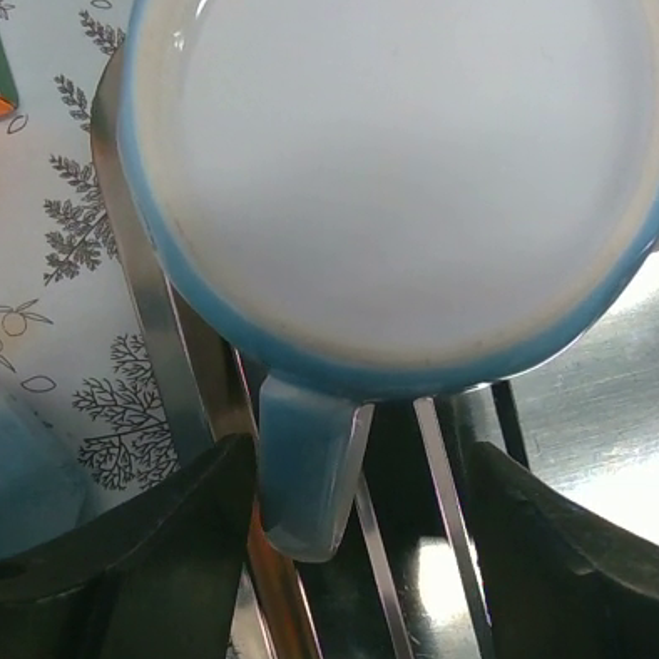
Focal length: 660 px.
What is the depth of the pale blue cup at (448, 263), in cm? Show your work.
Physical size ≈ 6.4 cm
Opposite edges: (161, 263), (639, 263)
Size in pixels = 639 - 161 = 478 px
Distance = focal length · physical size / size in pixels = 660 · 6.4 / 478 = 8.8 cm
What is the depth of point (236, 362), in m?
0.18
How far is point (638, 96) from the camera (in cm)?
8.5
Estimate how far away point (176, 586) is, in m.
0.09
